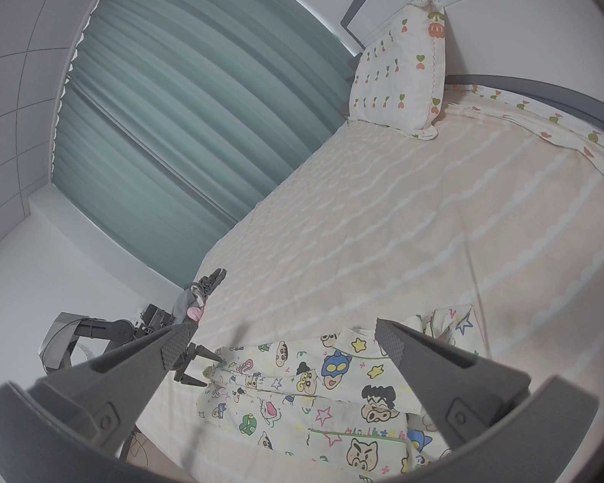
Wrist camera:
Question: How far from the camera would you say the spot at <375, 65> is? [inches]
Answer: 24.1 inches.

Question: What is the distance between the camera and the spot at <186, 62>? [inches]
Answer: 37.1 inches.

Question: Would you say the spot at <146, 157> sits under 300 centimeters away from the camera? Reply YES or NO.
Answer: YES.

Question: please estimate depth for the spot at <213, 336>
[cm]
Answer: 63.0 centimeters.

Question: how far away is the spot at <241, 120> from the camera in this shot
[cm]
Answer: 126.5 centimeters.

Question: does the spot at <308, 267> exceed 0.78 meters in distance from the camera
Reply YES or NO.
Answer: NO.

